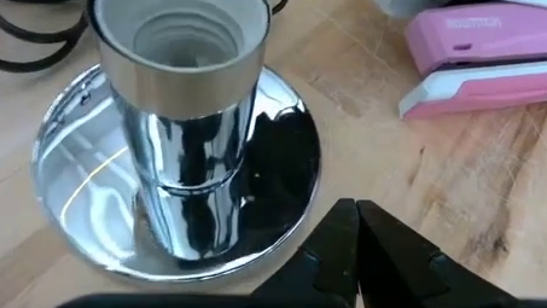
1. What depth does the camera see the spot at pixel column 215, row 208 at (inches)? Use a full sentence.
From the viewpoint of this photo, the spot at pixel column 215, row 208 is 5.5 in away.
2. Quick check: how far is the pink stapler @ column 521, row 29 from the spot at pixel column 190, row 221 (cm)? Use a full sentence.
The Euclidean distance from the pink stapler @ column 521, row 29 to the spot at pixel column 190, row 221 measures 18.1 cm.
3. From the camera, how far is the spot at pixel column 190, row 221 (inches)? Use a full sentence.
The estimated depth of the spot at pixel column 190, row 221 from the camera is 5.4 in.
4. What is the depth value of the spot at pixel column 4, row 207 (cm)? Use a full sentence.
The spot at pixel column 4, row 207 has a depth from the camera of 13.9 cm.
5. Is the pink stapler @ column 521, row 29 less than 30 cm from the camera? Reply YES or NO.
YES
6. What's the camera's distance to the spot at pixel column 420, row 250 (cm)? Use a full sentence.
In this image, the depth of the spot at pixel column 420, row 250 is roughly 6.9 cm.
